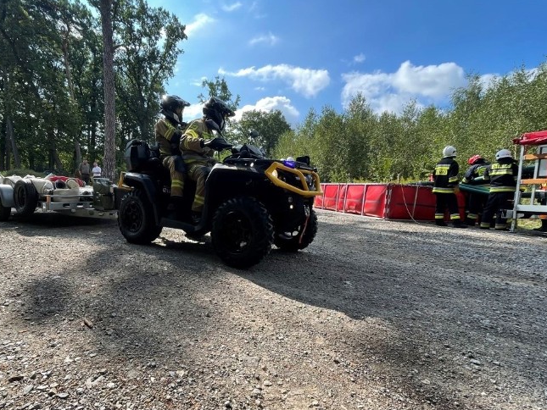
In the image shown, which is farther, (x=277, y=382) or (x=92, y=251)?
(x=92, y=251)

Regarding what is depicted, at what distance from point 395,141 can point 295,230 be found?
23.9 meters

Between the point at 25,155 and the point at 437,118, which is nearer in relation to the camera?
the point at 437,118

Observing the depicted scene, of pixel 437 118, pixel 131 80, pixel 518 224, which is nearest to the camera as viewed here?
pixel 518 224

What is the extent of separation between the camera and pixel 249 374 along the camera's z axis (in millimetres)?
1706

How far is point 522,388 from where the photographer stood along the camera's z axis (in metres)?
1.85

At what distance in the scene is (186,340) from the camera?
77.6 inches

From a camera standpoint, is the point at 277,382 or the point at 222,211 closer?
the point at 277,382

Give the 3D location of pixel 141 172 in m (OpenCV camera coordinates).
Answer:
(-2.12, -0.51, 4.68)

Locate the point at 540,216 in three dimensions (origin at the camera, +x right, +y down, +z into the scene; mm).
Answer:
(6684, 334, 8560)

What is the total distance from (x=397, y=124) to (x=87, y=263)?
26903mm

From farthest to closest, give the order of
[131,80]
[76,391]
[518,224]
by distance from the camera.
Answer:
[131,80]
[518,224]
[76,391]

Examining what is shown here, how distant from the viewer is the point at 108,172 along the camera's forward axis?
450 inches

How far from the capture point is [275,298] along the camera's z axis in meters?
2.85

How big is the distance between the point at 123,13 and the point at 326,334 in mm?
34990

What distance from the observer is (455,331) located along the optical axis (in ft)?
8.22

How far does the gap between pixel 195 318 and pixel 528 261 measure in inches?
208

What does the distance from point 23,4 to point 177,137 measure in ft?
85.5

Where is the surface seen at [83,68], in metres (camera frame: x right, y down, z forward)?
(-21.14, -15.11, 32.51)

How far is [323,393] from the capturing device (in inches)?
63.9

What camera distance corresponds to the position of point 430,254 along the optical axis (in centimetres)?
528

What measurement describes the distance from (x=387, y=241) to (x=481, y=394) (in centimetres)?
462

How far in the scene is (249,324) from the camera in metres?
2.29
